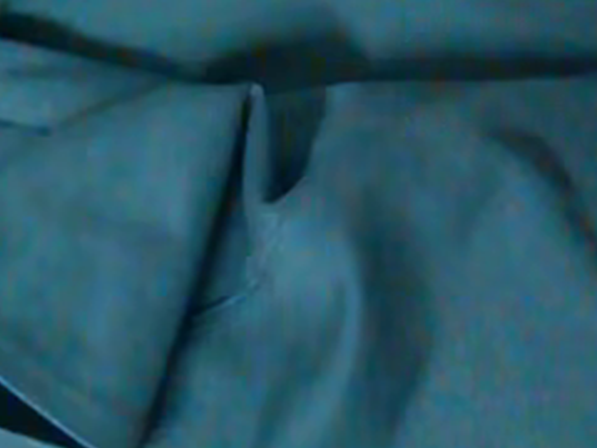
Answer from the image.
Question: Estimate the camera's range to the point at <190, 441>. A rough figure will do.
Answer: about 24 centimetres

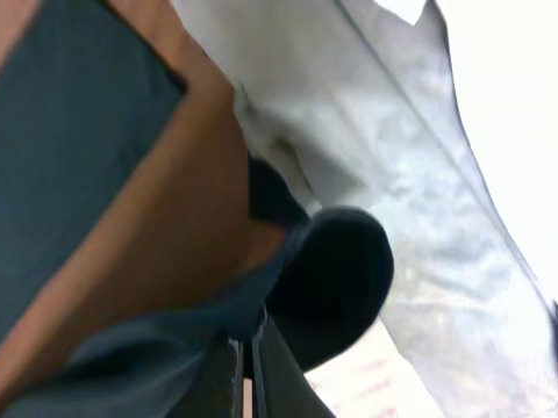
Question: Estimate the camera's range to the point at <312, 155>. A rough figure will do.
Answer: about 21 centimetres

